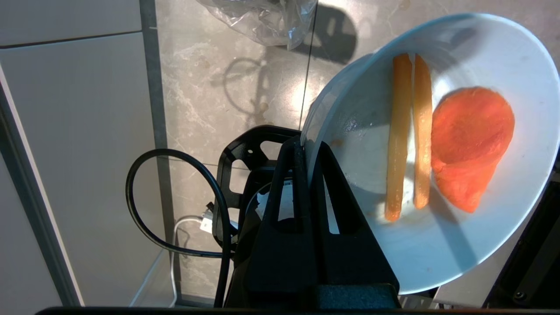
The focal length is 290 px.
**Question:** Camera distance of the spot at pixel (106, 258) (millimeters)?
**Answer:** 580 millimeters

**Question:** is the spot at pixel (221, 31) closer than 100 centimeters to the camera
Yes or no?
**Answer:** yes

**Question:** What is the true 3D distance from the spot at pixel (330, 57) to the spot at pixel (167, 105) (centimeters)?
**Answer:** 43.8 centimeters

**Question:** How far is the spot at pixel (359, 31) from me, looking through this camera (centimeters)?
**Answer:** 63.9 centimeters

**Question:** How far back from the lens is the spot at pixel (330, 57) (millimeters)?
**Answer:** 671 millimeters

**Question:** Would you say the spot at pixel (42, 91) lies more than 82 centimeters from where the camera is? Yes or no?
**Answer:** no

